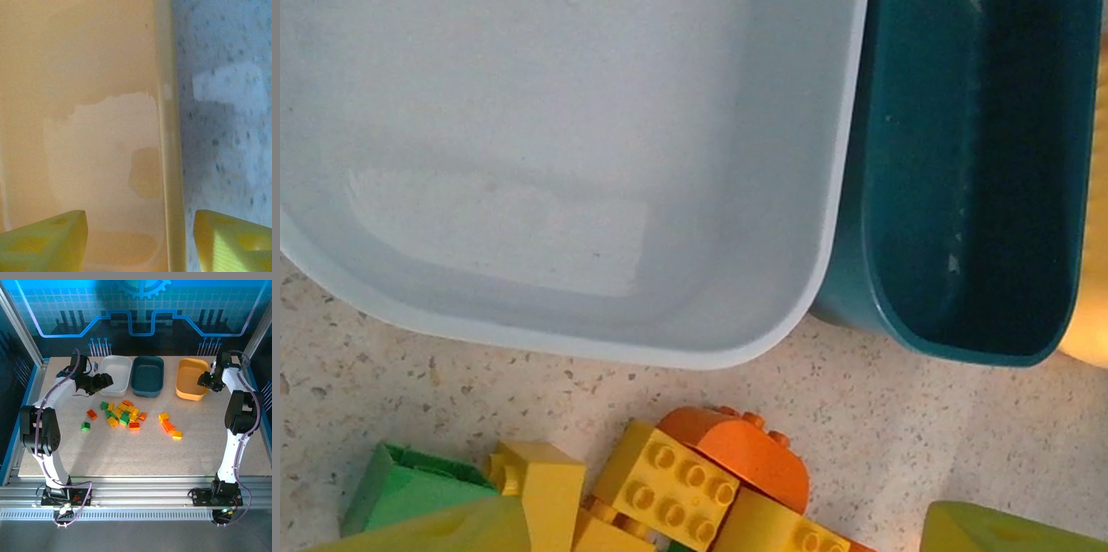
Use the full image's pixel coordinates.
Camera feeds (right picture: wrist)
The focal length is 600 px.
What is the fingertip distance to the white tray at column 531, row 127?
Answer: about 16cm
